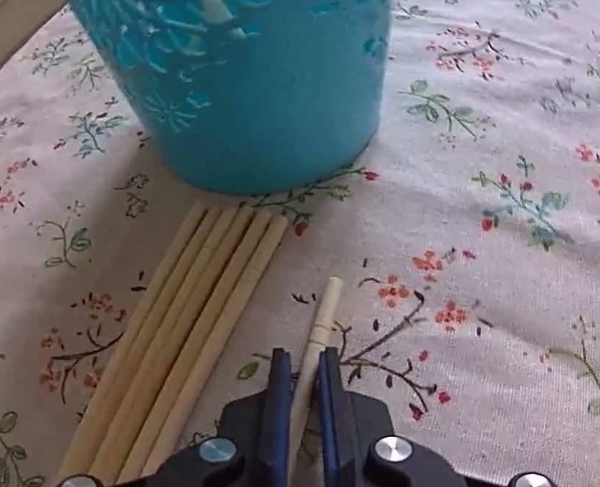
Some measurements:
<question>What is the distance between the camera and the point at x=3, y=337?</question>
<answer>14.2 cm</answer>
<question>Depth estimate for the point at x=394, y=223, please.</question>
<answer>15.3 cm</answer>
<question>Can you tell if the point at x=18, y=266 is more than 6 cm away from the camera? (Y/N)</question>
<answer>Y</answer>
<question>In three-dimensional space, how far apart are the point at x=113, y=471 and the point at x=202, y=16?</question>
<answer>12.8 cm</answer>
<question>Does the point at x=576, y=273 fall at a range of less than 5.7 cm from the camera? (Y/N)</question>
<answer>N</answer>
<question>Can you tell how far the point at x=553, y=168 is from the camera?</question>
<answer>15.8 cm</answer>
